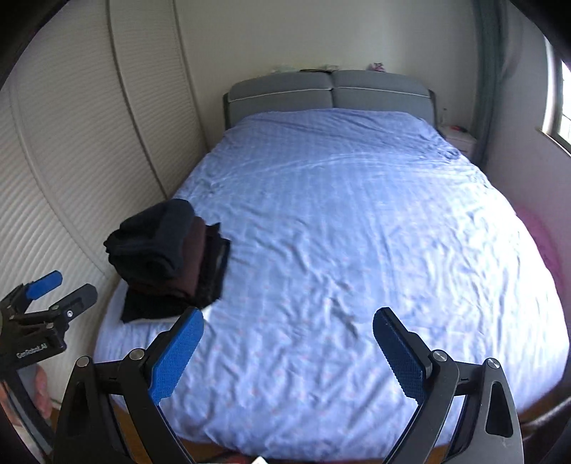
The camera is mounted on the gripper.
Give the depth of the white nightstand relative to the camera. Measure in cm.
The camera is 140.6 centimetres from the white nightstand.

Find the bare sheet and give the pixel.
[357, 232]

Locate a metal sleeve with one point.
I'd need a view that shows the metal sleeve, and this one doesn't.

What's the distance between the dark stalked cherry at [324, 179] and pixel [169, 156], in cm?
This photo doesn't show any dark stalked cherry.

